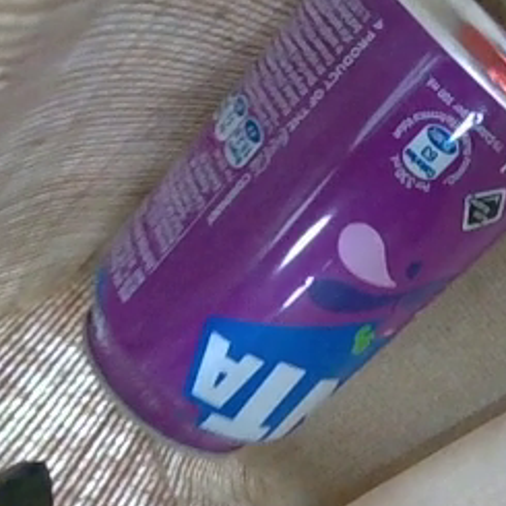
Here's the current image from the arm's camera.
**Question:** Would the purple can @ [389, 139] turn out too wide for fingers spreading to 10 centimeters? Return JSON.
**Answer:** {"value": false}

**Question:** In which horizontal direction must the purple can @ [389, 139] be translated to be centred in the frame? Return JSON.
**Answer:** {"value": "left"}

